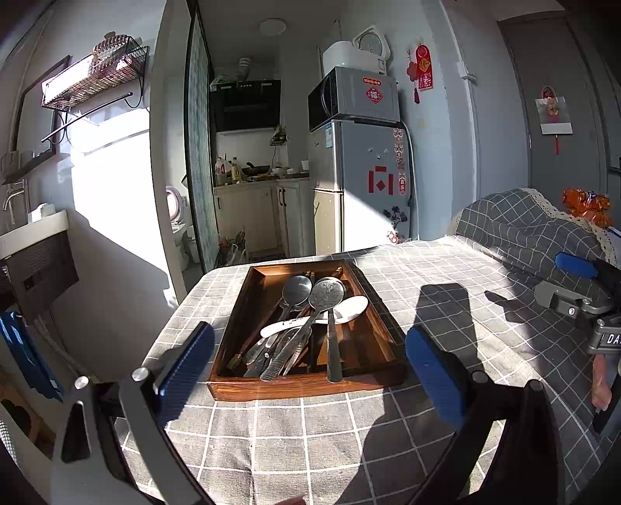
(1) Which is at a greater distance from the camera, the surface at x=238, y=281 or the surface at x=288, y=89?
Solution: Looks like the surface at x=288, y=89.
(2) Which is at a greater distance from the camera, the surface at x=265, y=190 or the surface at x=207, y=307?
Solution: Looks like the surface at x=265, y=190.
(3) Which is at a greater distance from the camera, the surface at x=281, y=91 or the surface at x=326, y=383?
Solution: Looks like the surface at x=281, y=91.
(4) What distance separates the surface at x=243, y=237 from the camera?
Solution: Roughly 1.97 m from the viewpoint.
